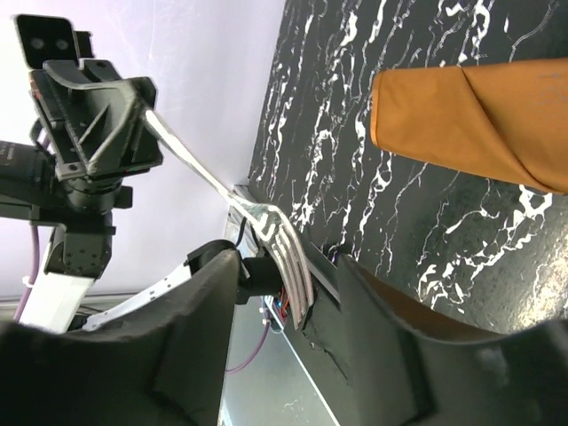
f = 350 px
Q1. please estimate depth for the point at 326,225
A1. roughly 48.1 centimetres

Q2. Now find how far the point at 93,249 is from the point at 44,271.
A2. roughly 6.1 centimetres

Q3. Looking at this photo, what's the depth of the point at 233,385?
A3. roughly 76.2 centimetres

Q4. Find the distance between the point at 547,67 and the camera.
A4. roughly 23.5 centimetres

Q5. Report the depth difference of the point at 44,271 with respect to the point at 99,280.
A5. roughly -41.1 centimetres

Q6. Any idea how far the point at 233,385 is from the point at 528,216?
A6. roughly 69.6 centimetres

